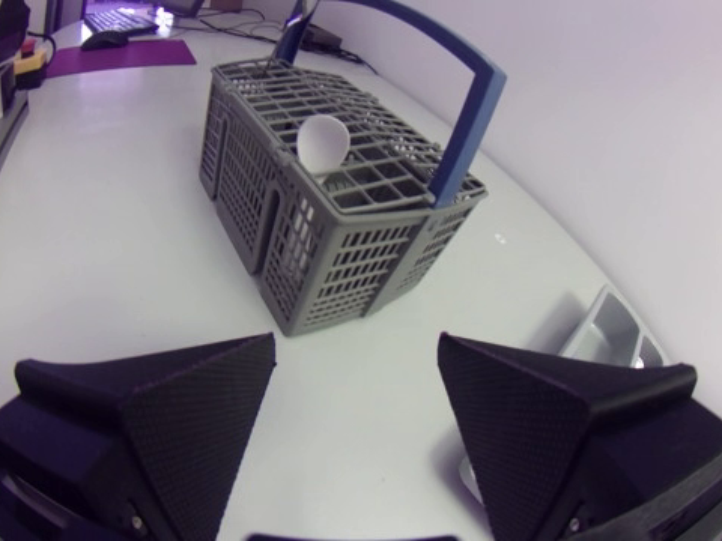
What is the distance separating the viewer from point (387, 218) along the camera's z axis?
0.174m

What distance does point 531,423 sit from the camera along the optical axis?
0.058 m

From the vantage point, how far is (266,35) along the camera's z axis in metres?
0.899

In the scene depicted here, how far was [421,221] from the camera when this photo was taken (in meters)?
0.196

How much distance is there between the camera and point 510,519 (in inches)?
2.43

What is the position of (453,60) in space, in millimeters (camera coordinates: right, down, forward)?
(235, -526, 723)

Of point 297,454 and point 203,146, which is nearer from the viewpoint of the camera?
point 297,454

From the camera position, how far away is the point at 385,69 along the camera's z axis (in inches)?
35.37

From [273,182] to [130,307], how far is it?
0.449ft

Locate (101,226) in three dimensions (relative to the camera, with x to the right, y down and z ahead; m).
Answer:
(-0.223, -0.035, 0.231)

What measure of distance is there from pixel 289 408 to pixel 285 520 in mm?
75

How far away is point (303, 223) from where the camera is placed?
177 millimetres

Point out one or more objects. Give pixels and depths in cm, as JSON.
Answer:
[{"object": "spoon", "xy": [322, 143], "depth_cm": 16.6}, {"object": "drawer organizer", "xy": [602, 322], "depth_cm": 38.8}]

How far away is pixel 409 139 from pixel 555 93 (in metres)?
0.535

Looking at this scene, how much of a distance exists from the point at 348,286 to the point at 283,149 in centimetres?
9.4

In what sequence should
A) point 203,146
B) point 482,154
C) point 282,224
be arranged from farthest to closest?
point 482,154 → point 203,146 → point 282,224

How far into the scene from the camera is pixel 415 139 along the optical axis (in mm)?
268

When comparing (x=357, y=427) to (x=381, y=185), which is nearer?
(x=381, y=185)
